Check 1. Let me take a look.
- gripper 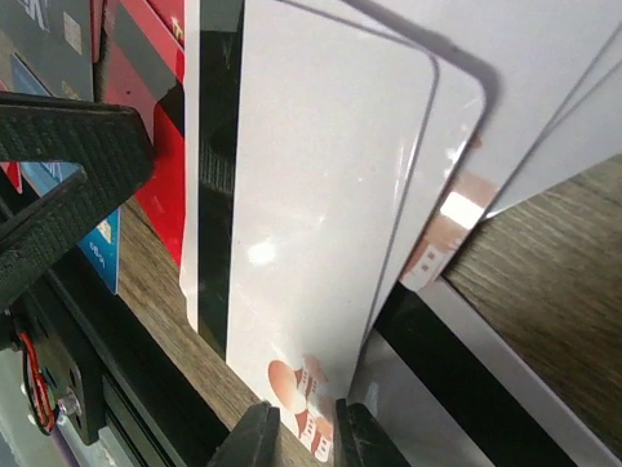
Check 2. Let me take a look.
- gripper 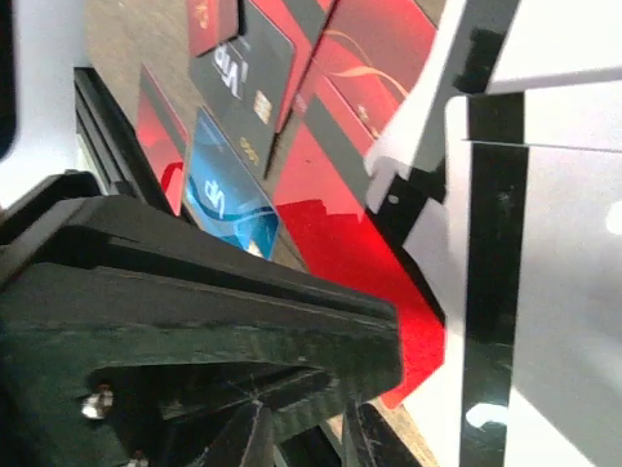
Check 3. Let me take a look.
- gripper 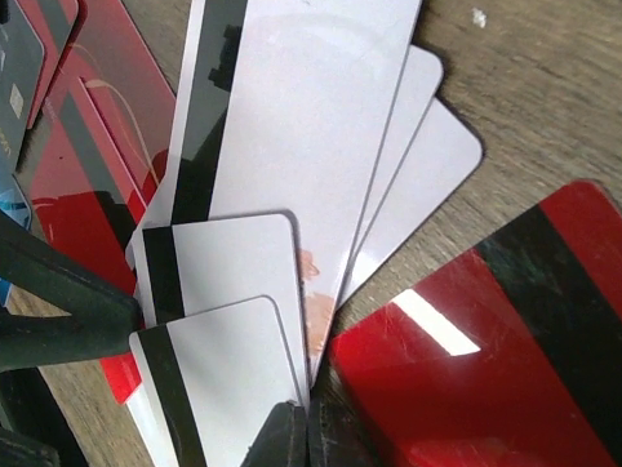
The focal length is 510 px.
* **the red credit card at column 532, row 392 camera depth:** 2.8 inches
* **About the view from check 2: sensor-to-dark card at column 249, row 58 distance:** 7.3 inches
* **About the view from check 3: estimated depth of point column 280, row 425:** 3.2 inches
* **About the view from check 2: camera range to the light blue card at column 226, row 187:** 8.7 inches
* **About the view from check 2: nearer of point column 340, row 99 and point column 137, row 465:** point column 137, row 465
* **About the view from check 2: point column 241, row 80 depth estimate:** 7.6 inches
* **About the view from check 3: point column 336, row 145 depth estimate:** 3.5 inches
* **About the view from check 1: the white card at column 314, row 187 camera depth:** 3.3 inches
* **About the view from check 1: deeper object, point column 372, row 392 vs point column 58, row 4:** point column 58, row 4
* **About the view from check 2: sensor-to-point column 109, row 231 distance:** 4.4 inches
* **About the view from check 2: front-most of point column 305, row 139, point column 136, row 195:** point column 305, row 139
